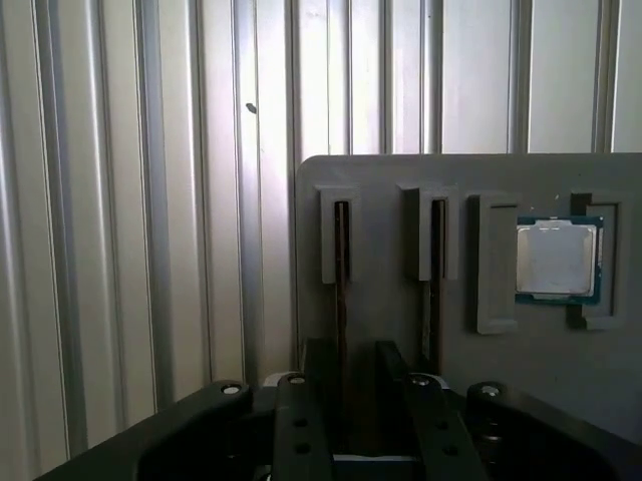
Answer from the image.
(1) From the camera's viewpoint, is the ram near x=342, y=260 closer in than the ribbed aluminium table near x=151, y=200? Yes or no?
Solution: yes
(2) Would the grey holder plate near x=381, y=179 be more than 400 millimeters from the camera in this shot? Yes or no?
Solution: no
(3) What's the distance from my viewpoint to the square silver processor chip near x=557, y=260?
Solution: ~163 millimeters
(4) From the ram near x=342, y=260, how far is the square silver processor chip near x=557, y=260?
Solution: ~92 millimeters
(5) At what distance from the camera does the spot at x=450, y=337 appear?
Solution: ~171 millimeters
